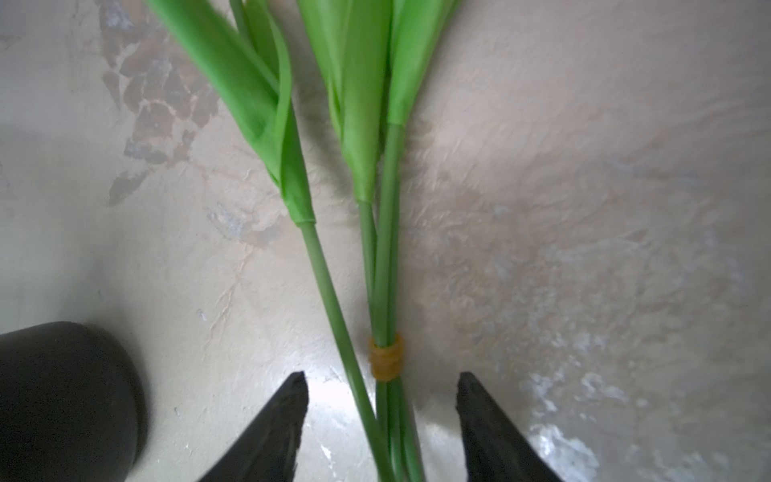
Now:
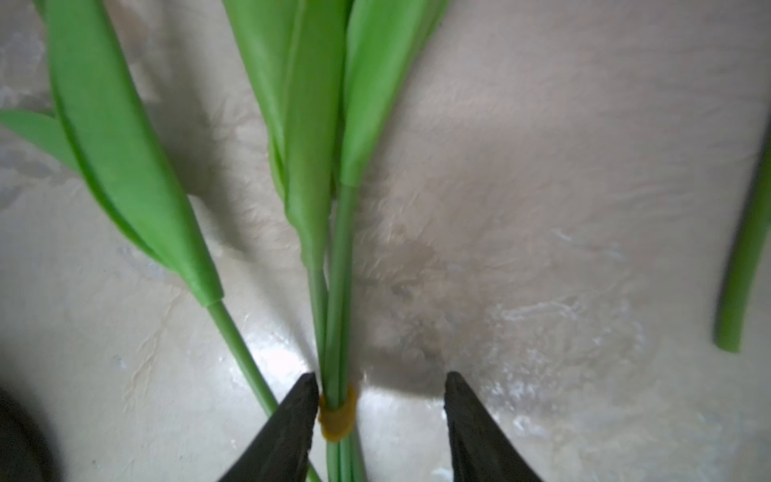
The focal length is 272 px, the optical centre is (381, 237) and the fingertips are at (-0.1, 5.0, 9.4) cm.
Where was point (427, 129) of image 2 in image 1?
[468, 80]
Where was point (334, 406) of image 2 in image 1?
[383, 345]
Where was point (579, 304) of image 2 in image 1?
[649, 240]
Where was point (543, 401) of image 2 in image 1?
[616, 356]
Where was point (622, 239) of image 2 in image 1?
[694, 163]
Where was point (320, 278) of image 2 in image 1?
[371, 220]
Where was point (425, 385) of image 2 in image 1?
[476, 336]
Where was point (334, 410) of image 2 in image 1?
[383, 347]
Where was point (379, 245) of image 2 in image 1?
[425, 193]
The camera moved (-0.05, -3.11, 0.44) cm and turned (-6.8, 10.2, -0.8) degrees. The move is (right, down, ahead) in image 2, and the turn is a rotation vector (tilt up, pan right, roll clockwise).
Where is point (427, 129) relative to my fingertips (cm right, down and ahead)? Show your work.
In image 1: (468, 80)
Lens distortion: small
Without the rotation = (468, 80) rotated by (6.8, -10.2, 0.8) degrees = (424, 43)
Disparity in y = 43 - 129 = -86 px
Pixels from centre = 43 - 237 = -194 px
Depth = (focal length × move down - pixels from centre × move ahead) / disparity = (272 × (-3.11) - (-194) × 0.44) / (-86) = (-845.92 - (-85.36)) / (-86) = -760.56 / (-86) = 8.8 cm
Right of the camera ≈ 1.5 cm
Down from the camera ≈ -3.3 cm
From the fingertips = (right, down, depth) - fingertips = (1.5, -3.3, 8.8) - (-0.1, 5.0, 9.4) = (1.6, -8.3, -0.6) cm
Would the fingertips close on that exact spot? no
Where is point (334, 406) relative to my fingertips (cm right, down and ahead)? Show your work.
In image 1: (383, 345)
Lens distortion: small
Without the rotation = (383, 345) rotated by (6.8, -10.2, 0.8) degrees = (334, 310)
Disparity in y = 310 - 406 = -96 px
Pixels from centre = 310 - 237 = 73 px
Depth = (focal length × move down - pixels from centre × move ahead) / disparity = (272 × (-3.11) - 73 × 0.44) / (-96) = (-845.92 - 32.12) / (-96) = -878.04 / (-96) = 9.1 cm
Right of the camera ≈ -1.6 cm
Down from the camera ≈ 5.3 cm
From the fingertips = (right, down, depth) - fingertips = (-1.6, 5.3, 9.1) - (-0.1, 5.0, 9.4) = (-1.5, 0.3, -0.3) cm
Would the fingertips close on that exact spot? yes
